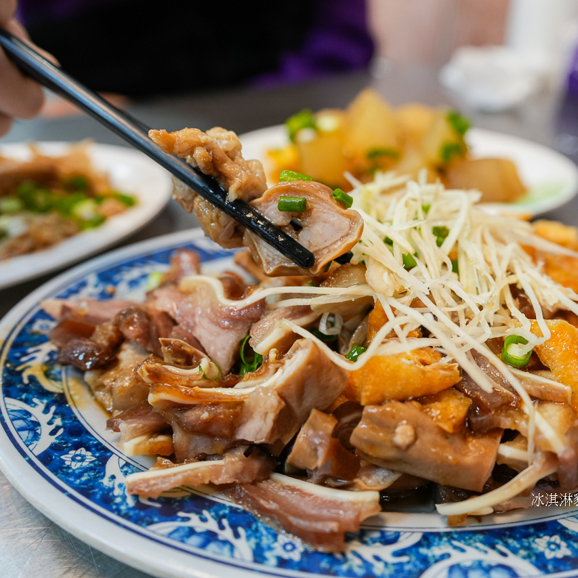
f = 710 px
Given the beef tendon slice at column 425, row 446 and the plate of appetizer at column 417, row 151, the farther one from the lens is the plate of appetizer.
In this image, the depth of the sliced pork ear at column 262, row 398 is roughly 17cm.
